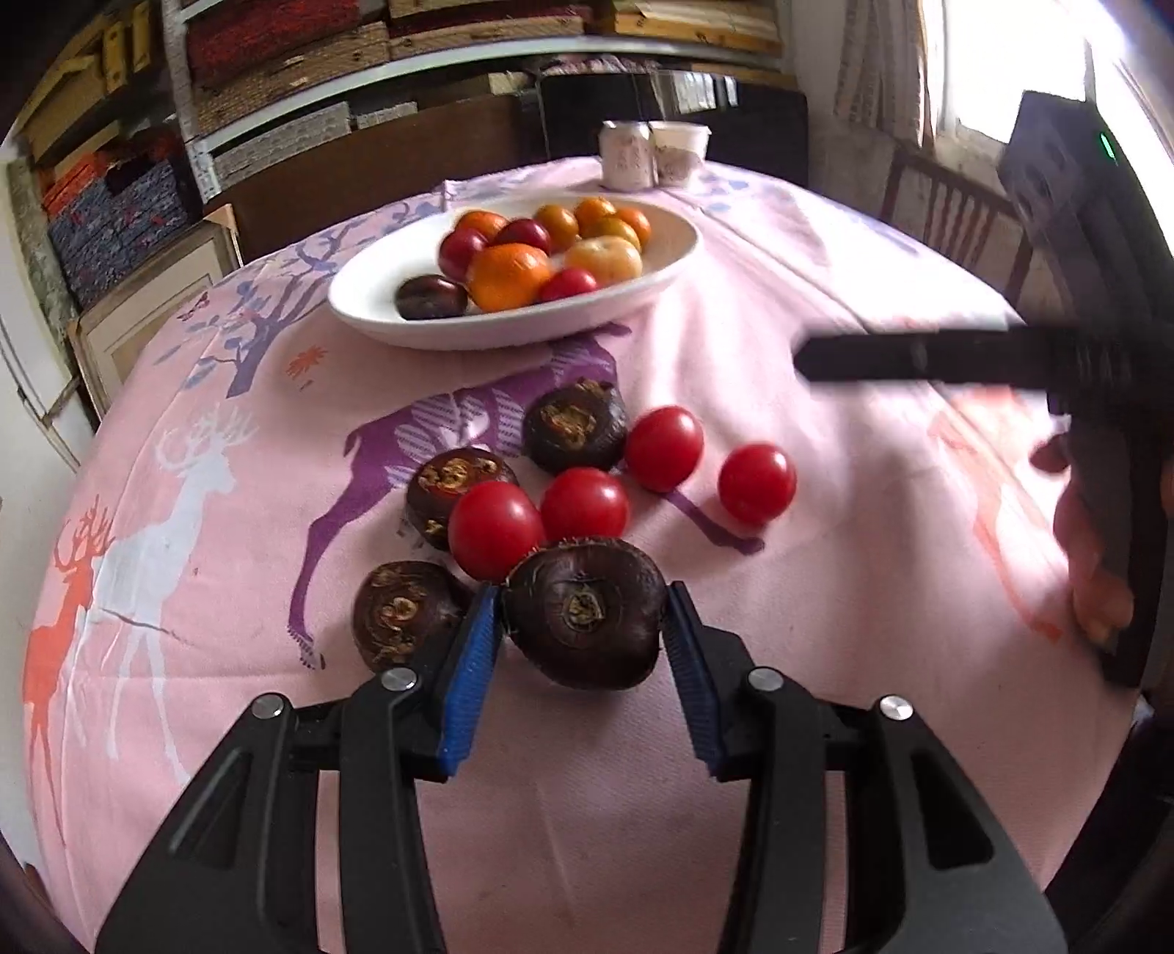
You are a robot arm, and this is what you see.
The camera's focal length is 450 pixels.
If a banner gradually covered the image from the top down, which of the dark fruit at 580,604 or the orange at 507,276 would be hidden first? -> the orange
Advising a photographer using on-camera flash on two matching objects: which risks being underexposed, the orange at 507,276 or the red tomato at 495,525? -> the orange
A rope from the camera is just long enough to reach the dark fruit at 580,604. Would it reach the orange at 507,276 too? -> no
